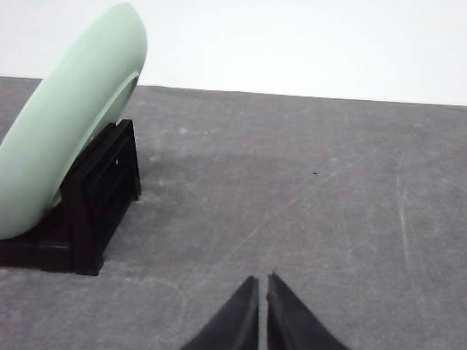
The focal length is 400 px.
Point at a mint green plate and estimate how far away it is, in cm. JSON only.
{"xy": [85, 95], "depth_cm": 23.6}
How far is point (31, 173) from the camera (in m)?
0.23
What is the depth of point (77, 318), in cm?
27.2
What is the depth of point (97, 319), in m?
0.27
